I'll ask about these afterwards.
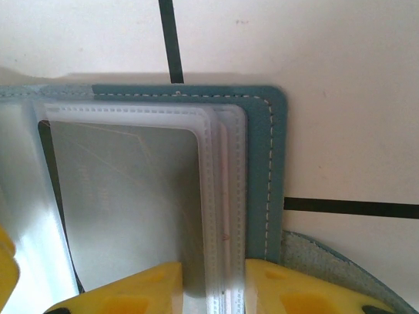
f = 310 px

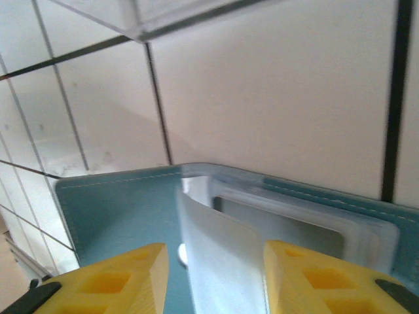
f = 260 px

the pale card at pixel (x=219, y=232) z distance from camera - 0.11 m
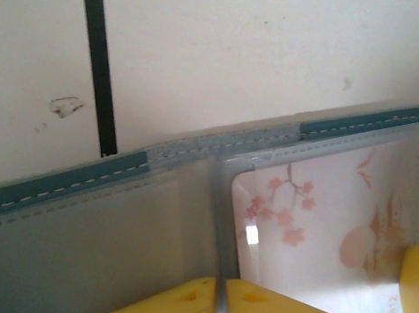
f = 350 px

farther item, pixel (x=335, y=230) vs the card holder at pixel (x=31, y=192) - pixel (x=335, y=230)
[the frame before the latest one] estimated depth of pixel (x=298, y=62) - 0.09 m
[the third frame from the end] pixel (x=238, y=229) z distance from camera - 0.08 m
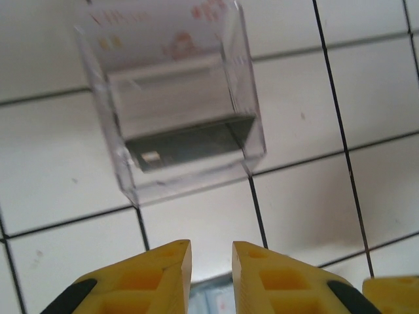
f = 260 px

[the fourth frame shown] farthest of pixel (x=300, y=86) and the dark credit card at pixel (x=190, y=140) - pixel (x=300, y=86)
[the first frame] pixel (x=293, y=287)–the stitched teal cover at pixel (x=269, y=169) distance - 0.03 m
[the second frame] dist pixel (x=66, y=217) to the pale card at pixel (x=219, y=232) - 0.07 m
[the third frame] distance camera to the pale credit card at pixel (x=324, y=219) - 0.10 m
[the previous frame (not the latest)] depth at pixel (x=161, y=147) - 0.09 m
